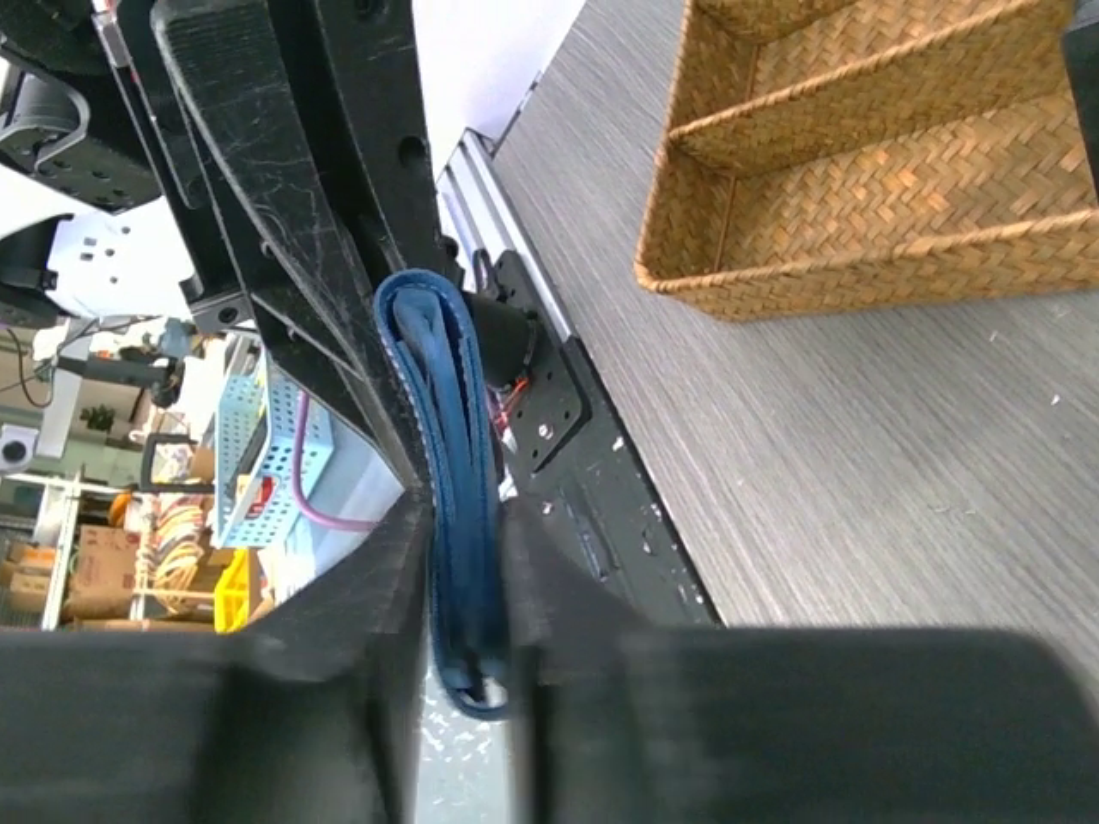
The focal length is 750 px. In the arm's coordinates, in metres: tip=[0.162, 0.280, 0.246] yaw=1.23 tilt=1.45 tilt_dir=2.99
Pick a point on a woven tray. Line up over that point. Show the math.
Woven tray: at (876, 172)
Going straight down, the gripper lands at: (1013, 626)
Error right in the image ≈ 0.006 m (as if seen from straight overhead; perspective puts the point's pixel left of the landing spot)
Error up in the image ≈ 0.207 m
Image right, in the arm's axes = (cos(yaw), sin(yaw)) = (cos(1.23), sin(1.23)) = (0.334, 0.942)
Image up, in the arm's axes = (-sin(yaw), cos(yaw)) = (-0.942, 0.334)
Move = error right × image right + error up × image up = 0.006 × (0.334, 0.942) + 0.207 × (-0.942, 0.334) = (-0.193, 0.075) m
New position = tip + move = (0.162, 0.280) + (-0.193, 0.075) = (-0.031, 0.355) m
Length of the move = √((-0.193)² + 0.075²) = 0.207 m
Lined up to begin with (within 0.02 m)? 0.207 ≥ 0.02, so no
